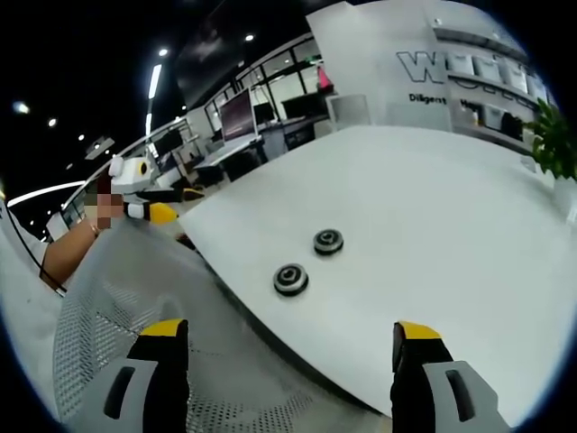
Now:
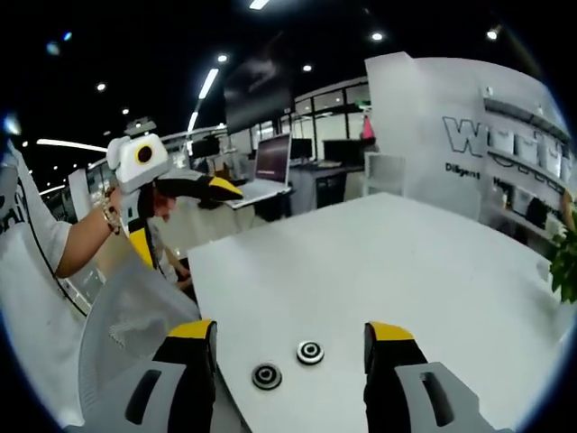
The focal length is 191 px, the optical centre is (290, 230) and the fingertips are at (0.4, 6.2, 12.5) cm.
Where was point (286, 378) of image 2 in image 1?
[311, 275]
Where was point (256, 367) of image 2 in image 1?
[277, 271]
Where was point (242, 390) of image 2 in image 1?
[266, 306]
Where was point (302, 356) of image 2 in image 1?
[320, 245]
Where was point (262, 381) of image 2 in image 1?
[286, 282]
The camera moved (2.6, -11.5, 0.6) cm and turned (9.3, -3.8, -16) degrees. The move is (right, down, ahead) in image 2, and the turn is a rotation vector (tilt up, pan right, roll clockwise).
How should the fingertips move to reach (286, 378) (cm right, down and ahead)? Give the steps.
Match in image 1: (311, 275)
Lens distortion: too large to triangulate
Depth ≈ 22.3 cm
Right of the camera ≈ -0.6 cm
Down from the camera ≈ 22.2 cm
From the fingertips = (right, down, depth) − fingertips = (-0.6, 22.2, 22.3) − (0.4, 6.2, 12.5) = (-1.0, 16.0, 9.8) cm
Between the fingers? no
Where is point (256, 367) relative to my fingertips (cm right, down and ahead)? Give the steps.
Match in image 1: (277, 271)
Lens distortion: too large to triangulate
Depth ≈ 22.7 cm
Right of the camera ≈ -5.1 cm
Down from the camera ≈ 20.4 cm
From the fingertips = (right, down, depth) − fingertips = (-5.1, 20.4, 22.7) − (0.4, 6.2, 12.5) = (-5.5, 14.2, 10.2) cm
Between the fingers? no
